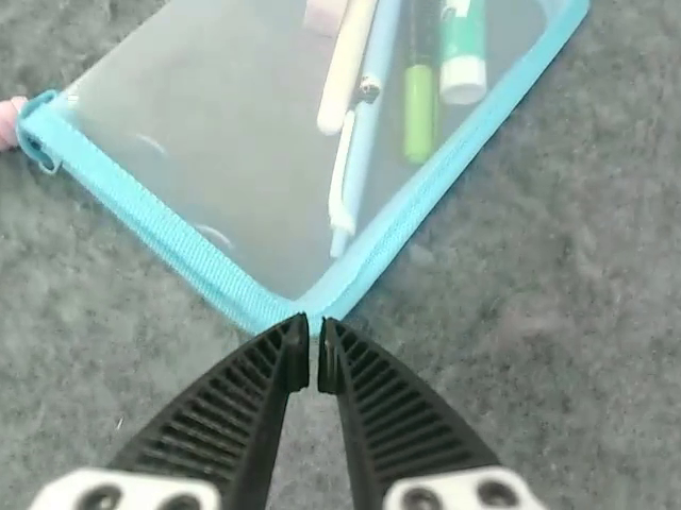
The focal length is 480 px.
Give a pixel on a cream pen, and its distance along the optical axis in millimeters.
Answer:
(346, 69), 209 millimeters

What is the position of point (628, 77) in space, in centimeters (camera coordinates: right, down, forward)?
(13.3, -8.6, 23.1)

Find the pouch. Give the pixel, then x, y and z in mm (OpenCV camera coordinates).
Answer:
(214, 159), at (-55, -38, 193)

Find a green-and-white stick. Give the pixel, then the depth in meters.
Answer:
[463,54], 0.211 meters

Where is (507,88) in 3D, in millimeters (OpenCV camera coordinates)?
(69, -73, 212)

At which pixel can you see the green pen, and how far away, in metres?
(420, 106), 0.213 metres

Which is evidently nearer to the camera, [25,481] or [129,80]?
[25,481]

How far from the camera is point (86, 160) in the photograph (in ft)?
0.562

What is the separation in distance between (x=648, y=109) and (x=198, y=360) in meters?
0.232

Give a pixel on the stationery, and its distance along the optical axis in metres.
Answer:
[367,139], 0.204 metres

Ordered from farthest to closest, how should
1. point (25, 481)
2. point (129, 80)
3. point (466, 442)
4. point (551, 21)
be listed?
point (551, 21), point (129, 80), point (25, 481), point (466, 442)

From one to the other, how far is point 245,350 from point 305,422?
0.078 metres

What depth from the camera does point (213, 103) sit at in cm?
19.8

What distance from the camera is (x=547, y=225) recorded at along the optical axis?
210 mm

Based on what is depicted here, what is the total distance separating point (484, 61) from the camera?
0.727ft

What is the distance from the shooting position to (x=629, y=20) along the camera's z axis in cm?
23.8

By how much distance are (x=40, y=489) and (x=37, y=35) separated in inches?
6.77

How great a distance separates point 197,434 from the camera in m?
0.087

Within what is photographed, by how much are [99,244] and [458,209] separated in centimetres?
14.3

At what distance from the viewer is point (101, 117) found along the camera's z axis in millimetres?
189

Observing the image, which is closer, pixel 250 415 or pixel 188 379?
pixel 250 415

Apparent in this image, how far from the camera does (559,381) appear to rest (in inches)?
7.73
